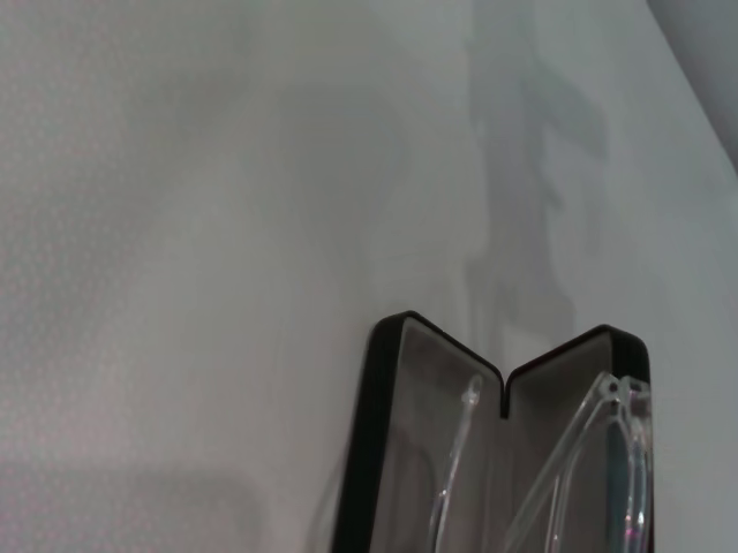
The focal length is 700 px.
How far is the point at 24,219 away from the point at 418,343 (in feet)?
0.481

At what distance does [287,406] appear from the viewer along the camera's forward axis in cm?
23.2

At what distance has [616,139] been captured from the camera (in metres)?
0.506

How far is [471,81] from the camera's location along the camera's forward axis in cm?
37.2

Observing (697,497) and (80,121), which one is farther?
(697,497)

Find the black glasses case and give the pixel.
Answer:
[381, 438]

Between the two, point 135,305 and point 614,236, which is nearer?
point 135,305

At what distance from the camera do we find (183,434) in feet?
0.663

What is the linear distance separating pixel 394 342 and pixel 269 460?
6.9cm

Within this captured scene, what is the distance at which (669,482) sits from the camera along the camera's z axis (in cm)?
43.9

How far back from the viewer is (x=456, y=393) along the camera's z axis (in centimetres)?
28.6

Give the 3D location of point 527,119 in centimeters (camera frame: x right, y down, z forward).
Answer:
(8.9, -9.4, 41.2)

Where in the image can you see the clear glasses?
(569, 445)

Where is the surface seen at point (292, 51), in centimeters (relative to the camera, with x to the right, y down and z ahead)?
(-3.3, -8.8, 27.3)

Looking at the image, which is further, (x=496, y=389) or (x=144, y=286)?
(x=496, y=389)

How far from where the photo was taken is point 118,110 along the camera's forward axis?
20.9 cm

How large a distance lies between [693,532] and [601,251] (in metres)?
0.189

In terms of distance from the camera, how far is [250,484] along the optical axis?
0.215m

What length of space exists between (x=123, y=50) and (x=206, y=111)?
31 millimetres
